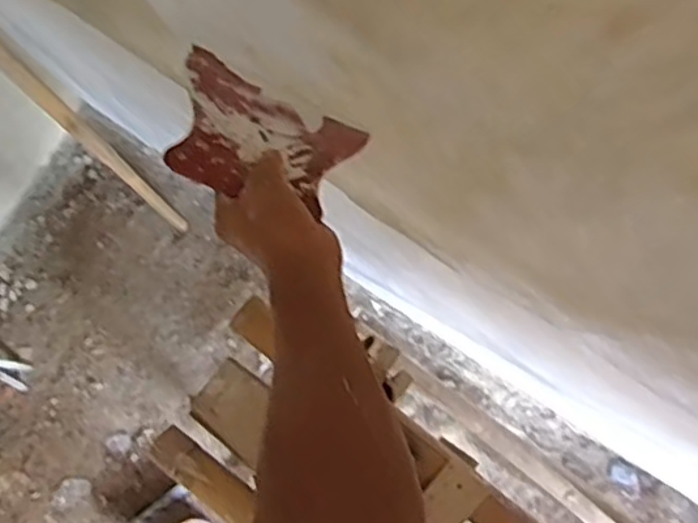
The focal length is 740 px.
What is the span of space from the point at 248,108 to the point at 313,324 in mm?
230

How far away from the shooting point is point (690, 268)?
659mm

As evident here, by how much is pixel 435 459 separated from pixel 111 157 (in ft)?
5.863

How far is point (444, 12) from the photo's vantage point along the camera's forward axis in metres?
0.490

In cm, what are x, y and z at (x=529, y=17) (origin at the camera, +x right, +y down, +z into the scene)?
(10.6, -14.4, 43.2)

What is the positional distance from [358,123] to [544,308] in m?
0.536

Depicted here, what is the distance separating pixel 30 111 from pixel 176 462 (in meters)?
1.924

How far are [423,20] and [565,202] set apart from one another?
0.824 feet

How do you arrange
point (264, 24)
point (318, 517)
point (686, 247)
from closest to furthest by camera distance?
point (318, 517) → point (686, 247) → point (264, 24)

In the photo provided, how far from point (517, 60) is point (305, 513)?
31.3cm

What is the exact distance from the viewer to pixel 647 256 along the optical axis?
691 mm

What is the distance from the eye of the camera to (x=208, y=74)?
616mm

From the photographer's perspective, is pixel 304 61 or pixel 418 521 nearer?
pixel 418 521

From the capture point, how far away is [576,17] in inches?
15.88

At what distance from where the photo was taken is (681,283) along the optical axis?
0.706 meters

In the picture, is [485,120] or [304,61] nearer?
[485,120]

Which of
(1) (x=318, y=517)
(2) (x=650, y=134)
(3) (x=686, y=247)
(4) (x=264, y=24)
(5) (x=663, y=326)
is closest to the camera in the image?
(1) (x=318, y=517)

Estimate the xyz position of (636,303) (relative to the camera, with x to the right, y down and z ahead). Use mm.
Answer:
(327, 47, 851)

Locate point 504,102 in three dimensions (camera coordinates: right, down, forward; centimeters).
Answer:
(11.9, -12.2, 56.5)

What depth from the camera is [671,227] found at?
59.5cm

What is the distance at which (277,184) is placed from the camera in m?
0.545

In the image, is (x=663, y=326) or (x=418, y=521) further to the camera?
(x=663, y=326)

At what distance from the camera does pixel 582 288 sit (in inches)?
36.62
